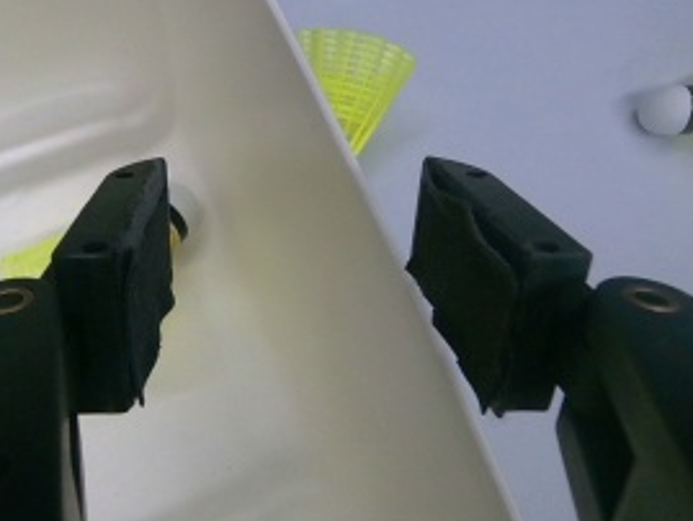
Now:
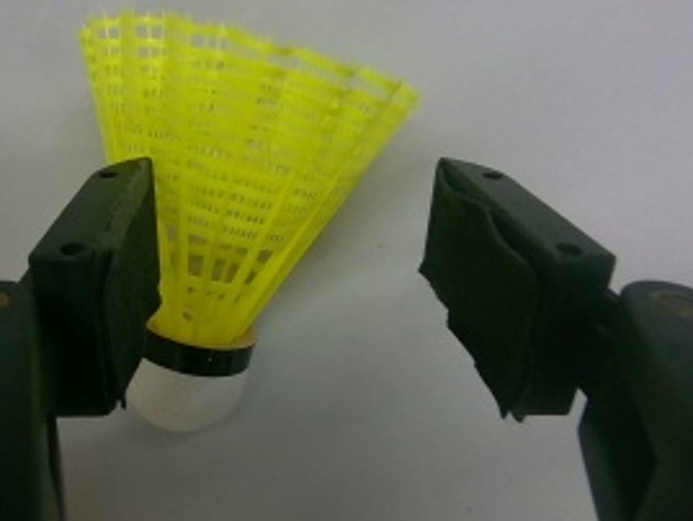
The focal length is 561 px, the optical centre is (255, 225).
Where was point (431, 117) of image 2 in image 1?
[402, 96]
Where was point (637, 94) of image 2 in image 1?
[482, 88]
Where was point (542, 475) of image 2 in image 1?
hidden
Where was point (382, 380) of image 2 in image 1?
[397, 209]
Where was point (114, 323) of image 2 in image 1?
on the gripper
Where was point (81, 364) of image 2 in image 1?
on the gripper
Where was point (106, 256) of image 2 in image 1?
on the gripper
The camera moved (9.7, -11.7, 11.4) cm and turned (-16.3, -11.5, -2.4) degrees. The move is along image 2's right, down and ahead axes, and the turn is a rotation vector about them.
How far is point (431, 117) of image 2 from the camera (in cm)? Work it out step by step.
Match in image 1: (402, 96)
Lens distortion: small
Corrected for the turn = (402, 96) rotated by (16.3, 11.5, 2.4) degrees = (569, -99)
Shift in y = -99 − 117 = -216 px
Pixels from centre = -99 − 225 = -324 px
Depth = (focal length × move down − pixels from centre × move ahead) ÷ shift = (561 × (-11.7) − (-324) × 11.4) ÷ (-216) = (-6563.7 − (-3693.6)) ÷ (-216) = -2870.1 ÷ (-216) = 13.3 cm
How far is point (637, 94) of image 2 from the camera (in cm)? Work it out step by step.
Match in image 1: (482, 88)
Lens distortion: small
Corrected for the turn = (482, 88) rotated by (16.3, 11.5, 2.4) degrees = (680, -115)
Shift in y = -115 − 94 = -209 px
Pixels from centre = -115 − 225 = -340 px
Depth = (focal length × move down − pixels from centre × move ahead) ÷ shift = (561 × (-11.7) − (-340) × 11.4) ÷ (-209) = (-6563.7 − (-3876)) ÷ (-209) = -2687.7 ÷ (-209) = 12.9 cm
